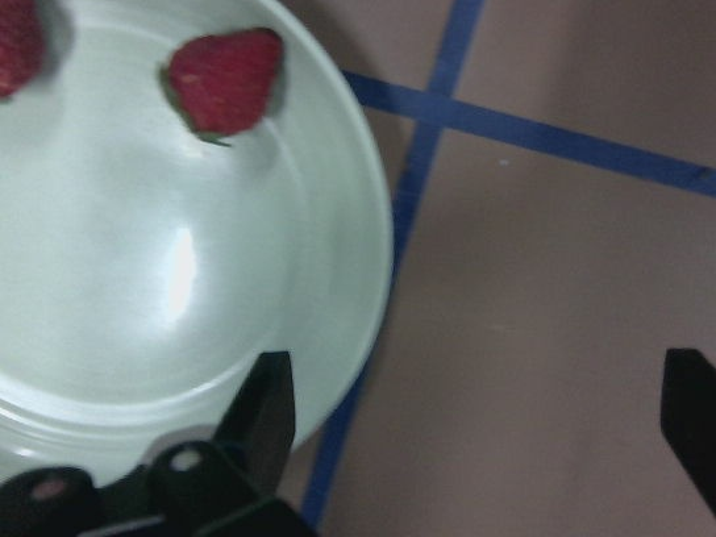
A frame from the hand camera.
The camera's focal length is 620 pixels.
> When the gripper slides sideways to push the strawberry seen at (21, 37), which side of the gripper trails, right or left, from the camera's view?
Right.
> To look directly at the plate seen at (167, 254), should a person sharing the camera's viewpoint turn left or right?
Left.
